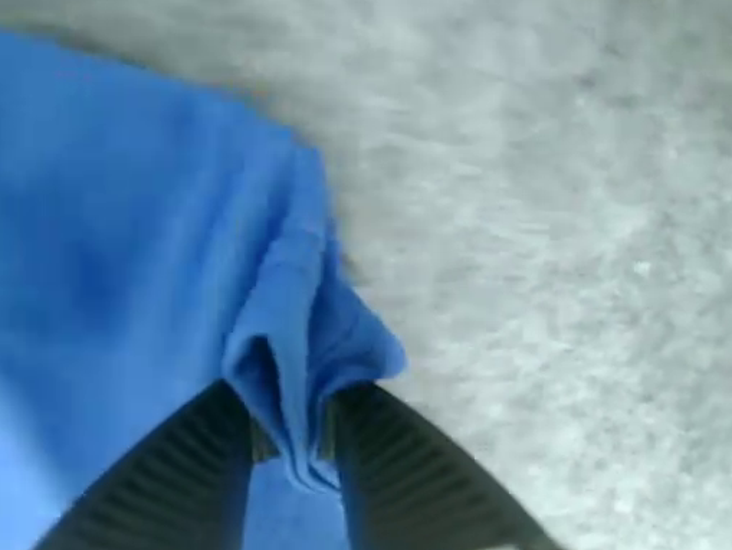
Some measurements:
Depth comparison of the spot at pixel (158,445) and the spot at pixel (538,412): the farther is the spot at pixel (538,412).
The distance between the lens and the spot at pixel (341,69) is 0.107 m.
A straight line from the spot at pixel (377,313) to the spot at pixel (158,445) would be 0.047 m long.
